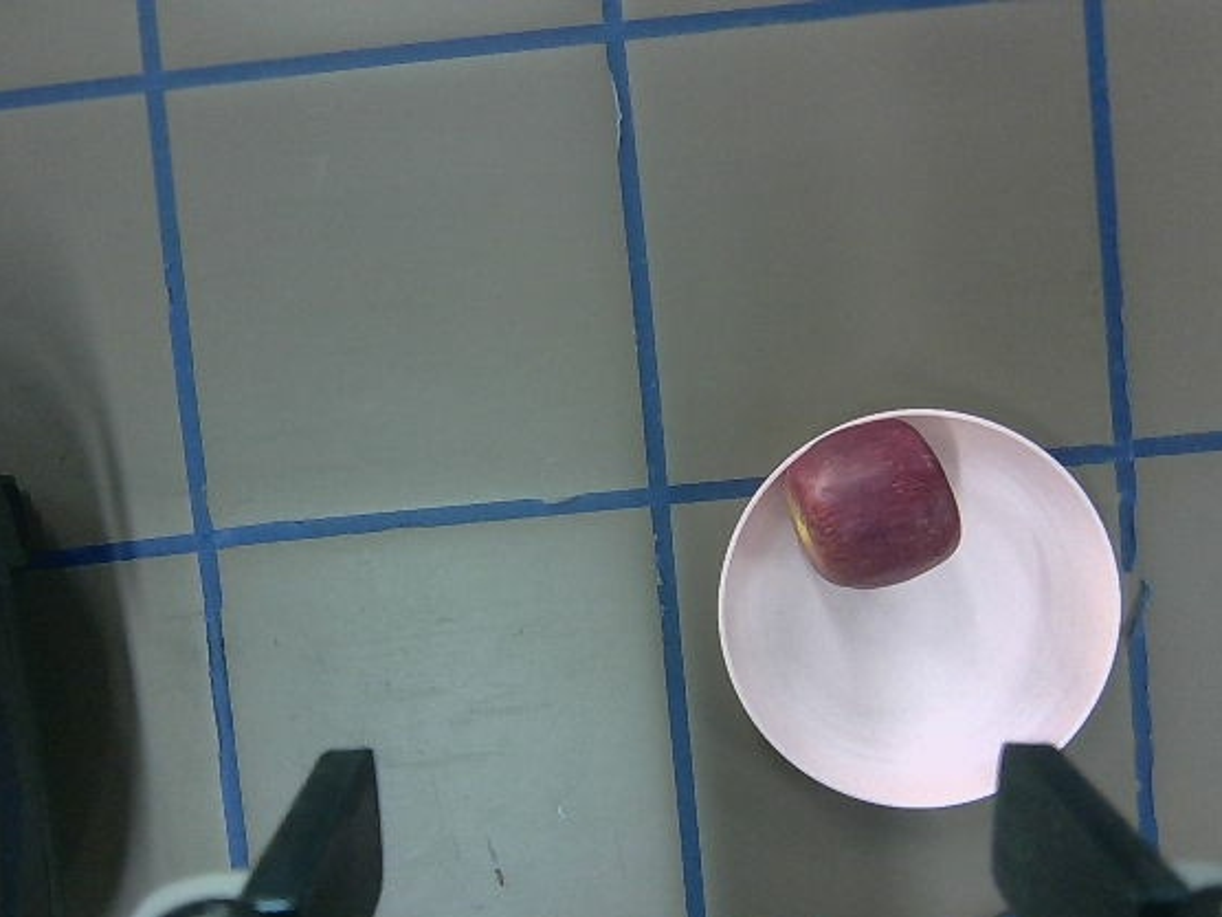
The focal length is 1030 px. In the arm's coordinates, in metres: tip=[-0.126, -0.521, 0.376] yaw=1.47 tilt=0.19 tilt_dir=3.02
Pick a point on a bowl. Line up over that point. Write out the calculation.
Bowl: pixel (893, 691)
Where the gripper would land: (650, 585)
Offset right in the picture ≈ 0.123 m
Offset up in the picture ≈ -0.056 m
Picture right, in the arm's axes = (cos(yaw), sin(yaw)) = (cos(1.47), sin(1.47)) = (0.101, 0.995)
Picture up, in the arm's axes = (-sin(yaw), cos(yaw)) = (-0.995, 0.101)
Move = offset right × picture right + offset up × picture up = 0.123 × (0.101, 0.995) + (-0.056) × (-0.995, 0.101) = (0.068, 0.117) m
New position = tip + move = (-0.126, -0.521) + (0.068, 0.117) = (-0.058, -0.404) m
Distance to move = √(0.068² + 0.117²) = 0.135 m
Lined up before moving (within 0.02 m)? 0.135 ≥ 0.02, so no
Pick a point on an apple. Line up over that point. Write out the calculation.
Apple: pixel (873, 511)
Where the gripper would land: (650, 585)
Offset right in the picture ≈ 0.098 m
Offset up in the picture ≈ 0.037 m
Picture right, in the arm's axes = (cos(yaw), sin(yaw)) = (cos(1.47), sin(1.47)) = (0.101, 0.995)
Picture up, in the arm's axes = (-sin(yaw), cos(yaw)) = (-0.995, 0.101)
Move = offset right × picture right + offset up × picture up = 0.098 × (0.101, 0.995) + 0.037 × (-0.995, 0.101) = (-0.027, 0.101) m
New position = tip + move = (-0.126, -0.521) + (-0.027, 0.101) = (-0.153, -0.420) m
Distance to move = √((-0.027)² + 0.101²) = 0.105 m
Lined up before moving (within 0.02 m)? 0.105 ≥ 0.02, so no
